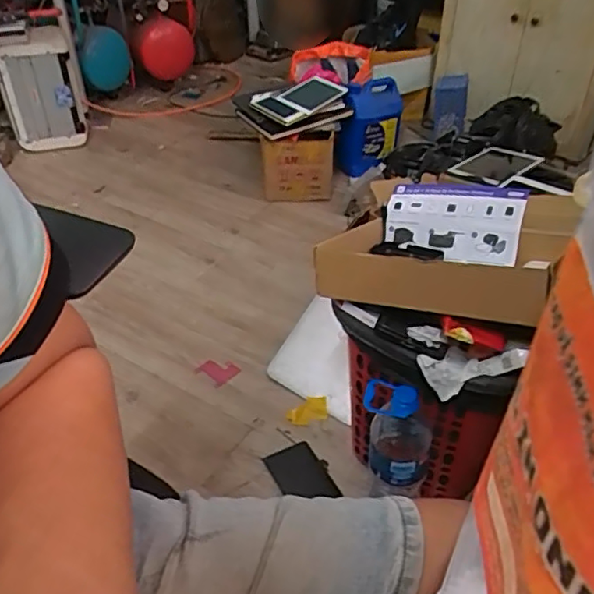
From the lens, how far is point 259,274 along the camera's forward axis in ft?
4.959

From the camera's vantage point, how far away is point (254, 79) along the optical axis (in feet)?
8.514

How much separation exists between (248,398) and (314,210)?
73.1cm

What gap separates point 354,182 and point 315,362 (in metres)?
0.786

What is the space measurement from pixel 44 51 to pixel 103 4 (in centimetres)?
47.5

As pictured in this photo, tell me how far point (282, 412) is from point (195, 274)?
1.644 ft

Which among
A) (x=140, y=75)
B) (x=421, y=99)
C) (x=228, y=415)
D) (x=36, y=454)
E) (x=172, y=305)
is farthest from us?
(x=140, y=75)

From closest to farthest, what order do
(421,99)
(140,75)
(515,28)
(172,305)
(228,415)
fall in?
(228,415), (172,305), (515,28), (421,99), (140,75)

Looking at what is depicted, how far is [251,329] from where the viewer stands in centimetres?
133.3

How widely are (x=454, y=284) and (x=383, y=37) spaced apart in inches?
68.09

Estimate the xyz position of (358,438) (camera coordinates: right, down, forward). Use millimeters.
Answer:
(106, 245, 1000)

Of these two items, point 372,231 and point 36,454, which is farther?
point 372,231

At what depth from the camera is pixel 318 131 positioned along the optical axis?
165.9 cm

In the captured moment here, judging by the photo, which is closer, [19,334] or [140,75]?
[19,334]

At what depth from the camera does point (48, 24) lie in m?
1.997

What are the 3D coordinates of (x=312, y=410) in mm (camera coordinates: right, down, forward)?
(30, 223, 1139)

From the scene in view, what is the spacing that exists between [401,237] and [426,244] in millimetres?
40

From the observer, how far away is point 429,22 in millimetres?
2319

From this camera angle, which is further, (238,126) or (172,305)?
(238,126)

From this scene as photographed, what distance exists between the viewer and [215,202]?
1.747m

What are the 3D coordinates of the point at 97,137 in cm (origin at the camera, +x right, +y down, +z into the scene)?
(-72.9, -58.1, 211.0)

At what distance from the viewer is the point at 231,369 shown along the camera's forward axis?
1.242 metres

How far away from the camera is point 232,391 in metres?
1.195
